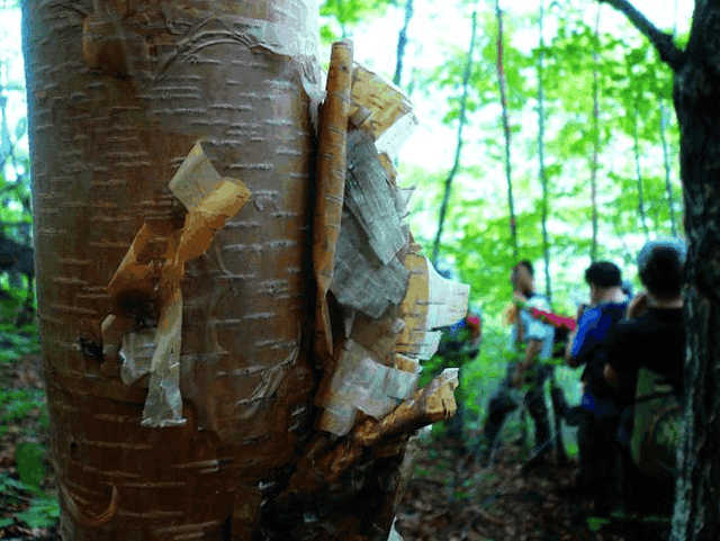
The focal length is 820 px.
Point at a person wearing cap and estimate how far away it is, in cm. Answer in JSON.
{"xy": [649, 351], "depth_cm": 458.4}
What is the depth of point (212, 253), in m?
2.220
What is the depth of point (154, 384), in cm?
219.9
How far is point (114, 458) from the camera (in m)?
2.236
